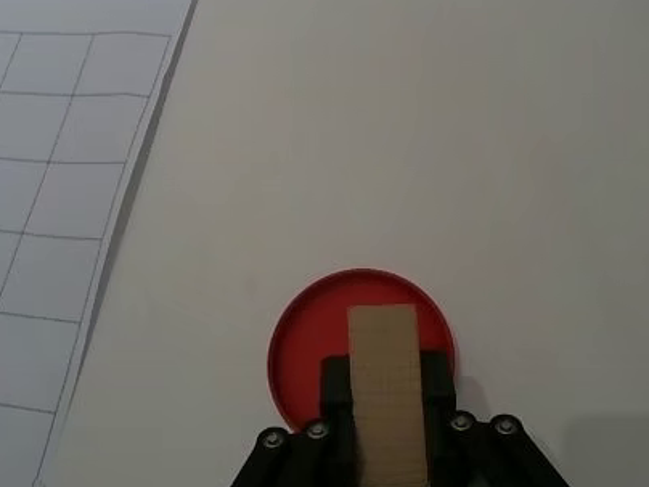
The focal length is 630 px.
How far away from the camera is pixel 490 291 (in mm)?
231

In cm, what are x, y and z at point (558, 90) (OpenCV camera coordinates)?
(9.7, -6.3, 25.2)

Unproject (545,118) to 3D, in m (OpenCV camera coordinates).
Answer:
(0.090, -0.051, 0.250)

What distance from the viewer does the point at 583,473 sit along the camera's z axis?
0.21m

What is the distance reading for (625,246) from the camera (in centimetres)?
22.8

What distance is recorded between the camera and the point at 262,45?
28.4cm

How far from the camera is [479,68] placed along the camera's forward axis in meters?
0.26

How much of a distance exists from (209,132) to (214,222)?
0.138 feet

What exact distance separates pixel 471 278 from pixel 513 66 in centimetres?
9.5

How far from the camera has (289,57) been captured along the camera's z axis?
279 millimetres

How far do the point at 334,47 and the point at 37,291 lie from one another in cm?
16.1

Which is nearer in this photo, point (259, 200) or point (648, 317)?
point (648, 317)

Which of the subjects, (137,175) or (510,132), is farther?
(137,175)

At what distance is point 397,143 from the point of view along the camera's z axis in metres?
0.26

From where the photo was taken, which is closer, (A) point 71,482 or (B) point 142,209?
(A) point 71,482

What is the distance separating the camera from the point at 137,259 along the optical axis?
0.854 feet

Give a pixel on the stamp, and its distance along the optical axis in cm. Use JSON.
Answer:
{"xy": [386, 396], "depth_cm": 16.1}

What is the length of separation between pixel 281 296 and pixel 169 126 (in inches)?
3.71
